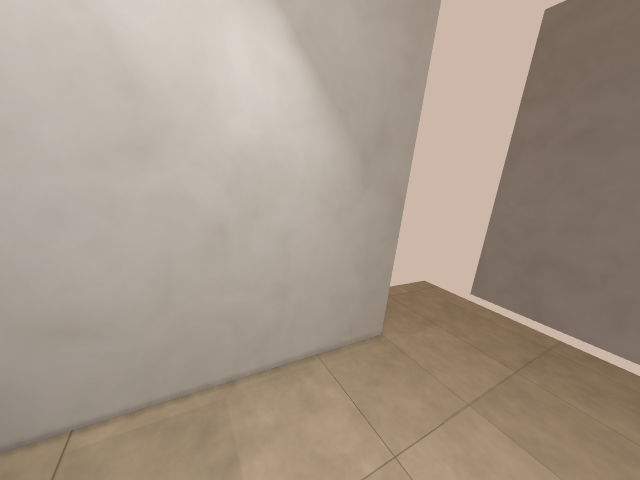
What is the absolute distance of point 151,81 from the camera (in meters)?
0.870

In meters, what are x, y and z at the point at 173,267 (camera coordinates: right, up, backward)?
(-0.649, -0.122, -1.054)

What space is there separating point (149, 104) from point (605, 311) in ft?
11.332

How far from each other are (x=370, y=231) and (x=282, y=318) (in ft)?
2.587

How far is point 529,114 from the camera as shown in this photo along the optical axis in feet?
7.966

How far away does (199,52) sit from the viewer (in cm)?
91.9

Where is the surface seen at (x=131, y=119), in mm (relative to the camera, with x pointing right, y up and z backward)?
(-688, 440, -868)

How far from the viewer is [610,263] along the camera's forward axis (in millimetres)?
1995

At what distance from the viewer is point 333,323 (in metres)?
1.630

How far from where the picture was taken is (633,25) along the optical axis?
186.6cm

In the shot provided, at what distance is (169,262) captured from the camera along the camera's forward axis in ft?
3.417

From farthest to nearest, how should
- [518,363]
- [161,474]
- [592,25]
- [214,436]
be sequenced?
1. [592,25]
2. [518,363]
3. [214,436]
4. [161,474]

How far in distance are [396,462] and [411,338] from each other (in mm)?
997

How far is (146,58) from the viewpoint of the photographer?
2.785ft

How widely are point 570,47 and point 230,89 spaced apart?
311.0cm

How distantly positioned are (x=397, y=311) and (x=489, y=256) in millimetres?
1392

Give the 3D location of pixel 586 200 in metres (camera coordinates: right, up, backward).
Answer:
(2.358, 0.349, -2.104)

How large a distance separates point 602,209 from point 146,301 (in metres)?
3.354

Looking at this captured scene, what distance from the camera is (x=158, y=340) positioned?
1.096 m

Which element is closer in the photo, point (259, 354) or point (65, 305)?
point (65, 305)

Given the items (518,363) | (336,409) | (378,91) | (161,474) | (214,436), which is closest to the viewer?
(161,474)

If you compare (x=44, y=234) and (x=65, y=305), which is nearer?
(x=44, y=234)

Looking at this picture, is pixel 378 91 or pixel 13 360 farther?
pixel 378 91
